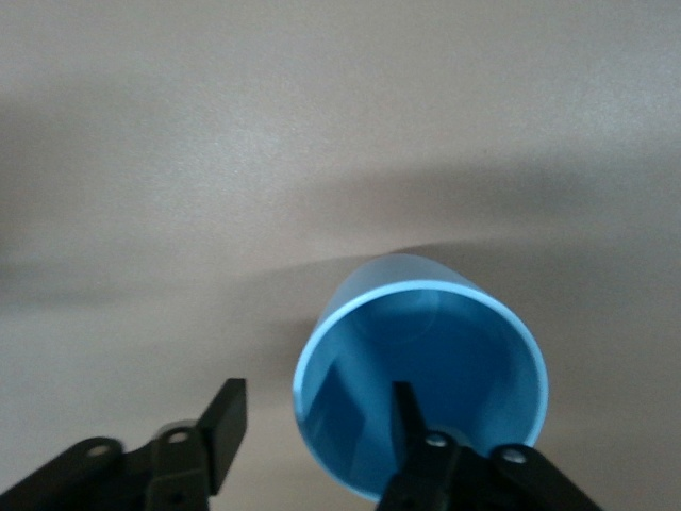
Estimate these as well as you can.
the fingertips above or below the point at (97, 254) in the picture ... below
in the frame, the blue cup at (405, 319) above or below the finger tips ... above
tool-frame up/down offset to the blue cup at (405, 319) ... 1 inch up
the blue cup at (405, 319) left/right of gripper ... right
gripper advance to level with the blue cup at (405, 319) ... 3 inches
